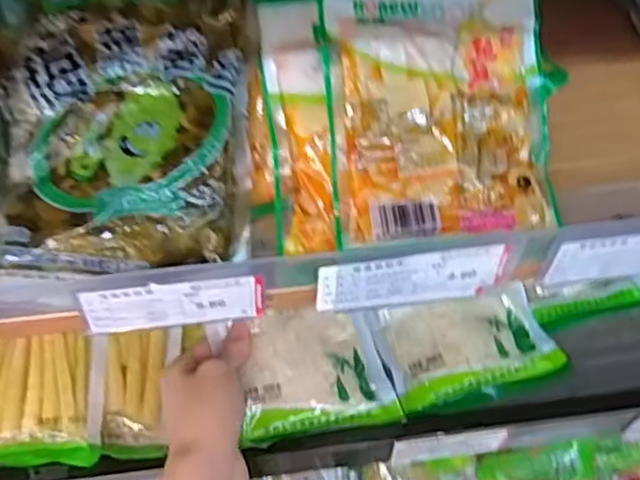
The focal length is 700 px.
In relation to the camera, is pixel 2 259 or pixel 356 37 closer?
pixel 2 259

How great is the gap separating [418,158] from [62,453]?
35.3 cm

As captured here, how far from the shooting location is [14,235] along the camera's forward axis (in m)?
0.36

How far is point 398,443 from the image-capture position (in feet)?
1.87

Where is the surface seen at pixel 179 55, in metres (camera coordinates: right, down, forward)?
(-0.080, -0.104, 0.388)

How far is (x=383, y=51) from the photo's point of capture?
1.298 feet

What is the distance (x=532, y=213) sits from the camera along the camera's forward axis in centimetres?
40.8

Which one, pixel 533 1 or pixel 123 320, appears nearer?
pixel 123 320

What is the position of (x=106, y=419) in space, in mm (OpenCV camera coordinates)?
(-171, 142, 552)

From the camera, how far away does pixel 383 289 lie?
0.39m

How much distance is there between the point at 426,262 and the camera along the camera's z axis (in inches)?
14.84

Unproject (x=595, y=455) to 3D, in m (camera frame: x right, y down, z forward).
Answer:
(0.359, 0.284, 0.969)

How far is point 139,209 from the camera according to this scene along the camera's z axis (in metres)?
0.37

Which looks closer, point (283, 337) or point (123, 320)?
point (123, 320)

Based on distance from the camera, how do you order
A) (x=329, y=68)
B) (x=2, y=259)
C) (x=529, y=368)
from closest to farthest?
(x=2, y=259)
(x=329, y=68)
(x=529, y=368)

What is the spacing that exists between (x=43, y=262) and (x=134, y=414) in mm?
248

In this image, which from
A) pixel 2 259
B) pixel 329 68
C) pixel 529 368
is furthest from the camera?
pixel 529 368

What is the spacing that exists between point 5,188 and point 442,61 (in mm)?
257

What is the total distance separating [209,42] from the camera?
1.283 feet

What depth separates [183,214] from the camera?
37.5 cm

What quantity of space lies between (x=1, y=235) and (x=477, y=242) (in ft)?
0.83

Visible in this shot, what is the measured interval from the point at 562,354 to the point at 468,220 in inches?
10.72

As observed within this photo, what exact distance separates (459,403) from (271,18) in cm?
35.8
